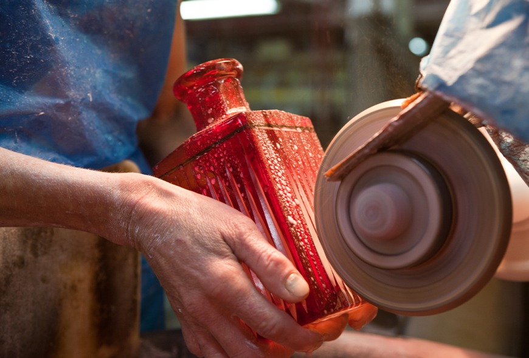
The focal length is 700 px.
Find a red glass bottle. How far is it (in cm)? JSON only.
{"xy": [258, 177], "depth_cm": 49.7}
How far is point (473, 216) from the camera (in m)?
0.430
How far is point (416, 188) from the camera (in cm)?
43.6
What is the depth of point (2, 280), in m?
0.587
